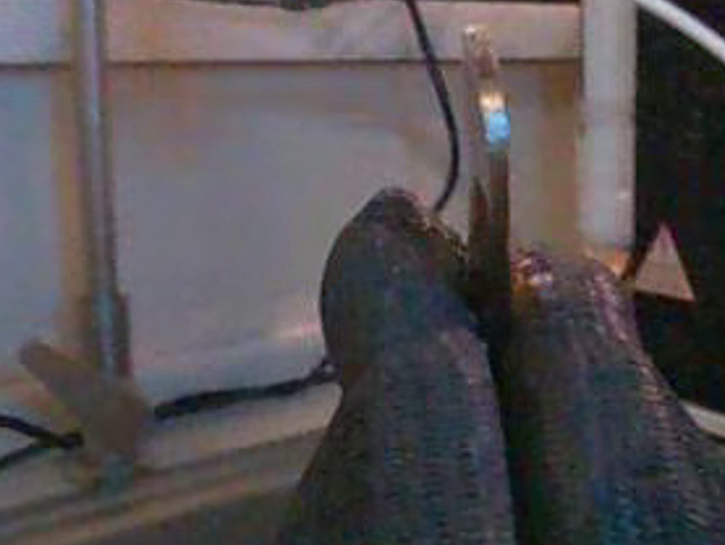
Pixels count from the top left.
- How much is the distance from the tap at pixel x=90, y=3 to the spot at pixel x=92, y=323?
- 149 millimeters
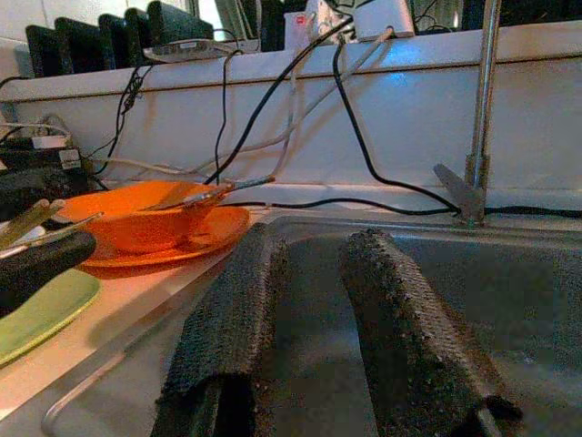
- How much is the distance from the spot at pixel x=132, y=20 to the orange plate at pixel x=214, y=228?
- 460 millimeters
